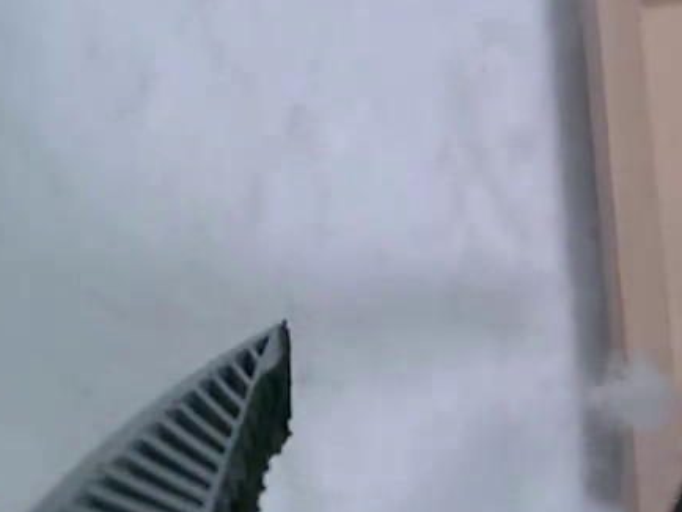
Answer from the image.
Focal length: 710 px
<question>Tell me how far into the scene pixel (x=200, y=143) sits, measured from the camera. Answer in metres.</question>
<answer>That's 0.15 m.</answer>
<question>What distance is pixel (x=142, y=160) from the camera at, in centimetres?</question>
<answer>Estimated at 15 cm.</answer>
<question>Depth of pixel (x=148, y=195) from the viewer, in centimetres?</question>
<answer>Roughly 15 cm.</answer>
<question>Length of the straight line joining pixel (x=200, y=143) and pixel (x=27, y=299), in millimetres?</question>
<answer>Roughly 49 mm in a straight line.</answer>
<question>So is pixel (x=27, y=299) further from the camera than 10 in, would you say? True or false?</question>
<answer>False.</answer>
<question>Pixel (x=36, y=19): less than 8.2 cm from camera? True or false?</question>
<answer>False.</answer>
